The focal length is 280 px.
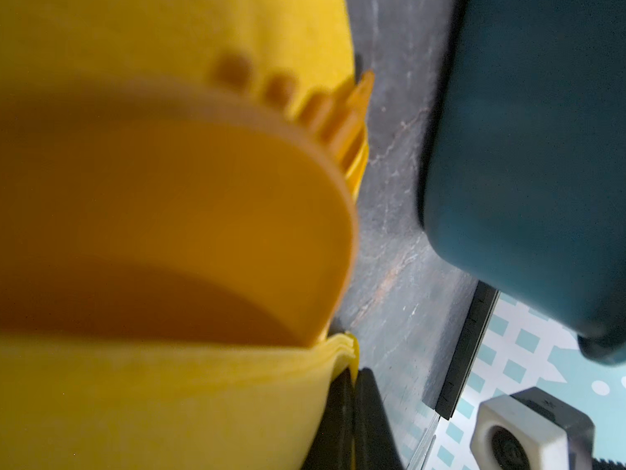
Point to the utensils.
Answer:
[189, 211]

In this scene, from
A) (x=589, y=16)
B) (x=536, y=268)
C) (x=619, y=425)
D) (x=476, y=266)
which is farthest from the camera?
(x=619, y=425)

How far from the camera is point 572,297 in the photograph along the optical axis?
0.211 feet

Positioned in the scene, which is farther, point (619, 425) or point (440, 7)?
point (619, 425)

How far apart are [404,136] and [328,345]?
0.193 ft

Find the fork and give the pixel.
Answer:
(329, 112)

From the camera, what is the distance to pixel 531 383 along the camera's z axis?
1.448ft

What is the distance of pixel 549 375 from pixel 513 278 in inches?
20.73

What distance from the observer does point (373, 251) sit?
8.5cm

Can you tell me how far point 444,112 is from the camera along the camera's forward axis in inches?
3.12

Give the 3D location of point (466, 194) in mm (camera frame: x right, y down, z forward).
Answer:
(46, -11, 76)

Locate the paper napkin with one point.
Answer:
(121, 417)

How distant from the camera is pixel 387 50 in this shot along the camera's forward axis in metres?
0.06

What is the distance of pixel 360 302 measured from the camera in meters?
0.09

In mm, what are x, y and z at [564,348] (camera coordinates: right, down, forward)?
(414, 175, 405)

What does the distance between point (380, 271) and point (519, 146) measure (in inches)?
2.10

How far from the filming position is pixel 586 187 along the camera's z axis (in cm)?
5.3

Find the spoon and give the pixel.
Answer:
(142,253)

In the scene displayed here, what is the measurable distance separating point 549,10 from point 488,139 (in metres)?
0.03

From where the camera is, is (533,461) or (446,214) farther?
(533,461)

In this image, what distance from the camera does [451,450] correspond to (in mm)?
549
